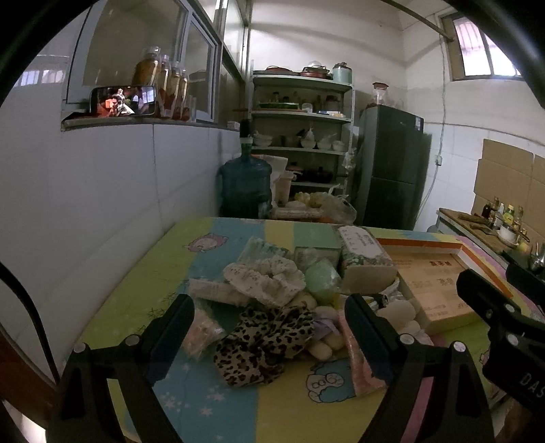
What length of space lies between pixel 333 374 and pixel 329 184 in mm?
2020

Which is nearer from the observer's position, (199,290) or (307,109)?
(199,290)

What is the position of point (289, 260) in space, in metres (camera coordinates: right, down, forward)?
(0.024, 0.030, 0.274)

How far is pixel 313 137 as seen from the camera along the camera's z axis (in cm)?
196.2

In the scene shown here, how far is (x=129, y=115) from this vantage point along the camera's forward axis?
27.9 centimetres

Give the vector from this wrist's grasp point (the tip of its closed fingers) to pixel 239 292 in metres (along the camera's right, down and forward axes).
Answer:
(-0.034, 0.026, 0.096)

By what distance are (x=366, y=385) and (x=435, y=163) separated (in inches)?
91.89

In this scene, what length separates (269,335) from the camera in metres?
0.184

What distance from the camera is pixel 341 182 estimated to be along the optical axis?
2.018 metres

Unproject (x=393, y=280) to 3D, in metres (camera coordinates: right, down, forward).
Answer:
(0.183, 0.064, 0.269)

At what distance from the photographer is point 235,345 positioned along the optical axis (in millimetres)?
184

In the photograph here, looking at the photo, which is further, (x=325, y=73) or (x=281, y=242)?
(x=325, y=73)

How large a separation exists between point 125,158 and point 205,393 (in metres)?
0.389

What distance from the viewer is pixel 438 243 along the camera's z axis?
0.380 meters

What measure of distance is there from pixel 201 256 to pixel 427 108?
2.602 meters

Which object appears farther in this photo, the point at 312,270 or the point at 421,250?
the point at 421,250

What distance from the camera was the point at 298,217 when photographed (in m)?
1.082

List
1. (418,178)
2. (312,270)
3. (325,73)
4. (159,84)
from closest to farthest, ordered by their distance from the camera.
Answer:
(312,270) < (159,84) < (325,73) < (418,178)

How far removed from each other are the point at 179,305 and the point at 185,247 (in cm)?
33.4

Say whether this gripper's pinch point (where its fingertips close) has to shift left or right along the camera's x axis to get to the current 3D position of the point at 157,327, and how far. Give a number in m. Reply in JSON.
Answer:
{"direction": "left", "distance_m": 0.048}

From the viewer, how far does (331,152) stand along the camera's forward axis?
184.9cm

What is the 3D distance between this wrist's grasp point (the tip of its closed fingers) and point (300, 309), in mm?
90

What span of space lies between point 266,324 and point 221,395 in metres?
0.090

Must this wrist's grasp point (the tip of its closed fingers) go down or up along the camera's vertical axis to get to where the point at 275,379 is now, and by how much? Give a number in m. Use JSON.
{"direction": "down", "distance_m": 0.106}

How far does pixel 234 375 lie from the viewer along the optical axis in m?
0.163

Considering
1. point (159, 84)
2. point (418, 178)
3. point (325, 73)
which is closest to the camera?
point (159, 84)

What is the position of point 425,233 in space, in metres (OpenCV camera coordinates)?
(0.473, -0.013, 0.507)
